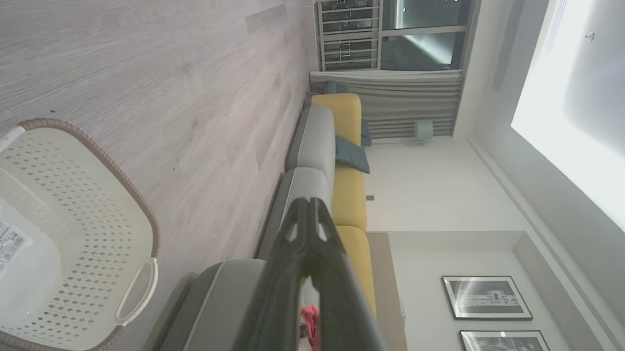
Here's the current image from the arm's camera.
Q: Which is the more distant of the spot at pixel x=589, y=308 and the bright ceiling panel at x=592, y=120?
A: The bright ceiling panel at x=592, y=120.
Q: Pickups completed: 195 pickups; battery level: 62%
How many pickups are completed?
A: 195 pickups are completed.
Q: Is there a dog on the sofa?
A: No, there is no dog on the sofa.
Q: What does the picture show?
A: It shows a sideways view of a living room with a grey and yellow sofa, a pale basket on a wood-look floor, framed pictures on the wall and a dark gripper in front.
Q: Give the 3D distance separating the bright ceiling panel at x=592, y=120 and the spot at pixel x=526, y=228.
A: 1.30 m.
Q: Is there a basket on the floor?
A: Yes, a pale basket with small holes is on the floor.
